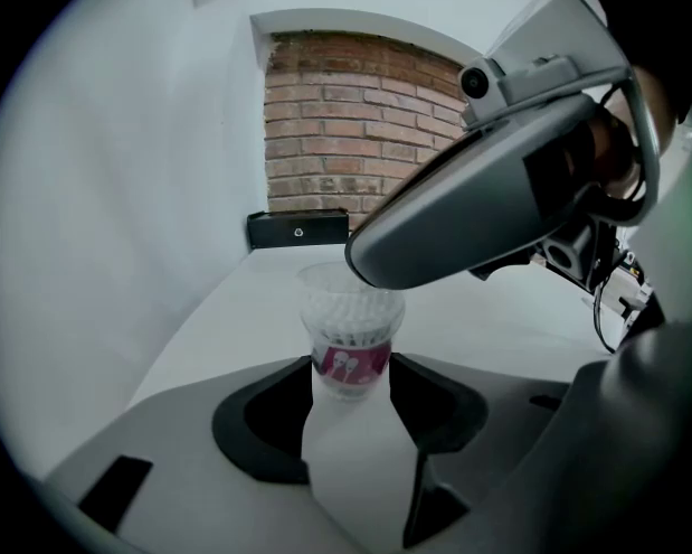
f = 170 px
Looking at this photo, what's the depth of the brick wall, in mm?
394 mm from the camera.
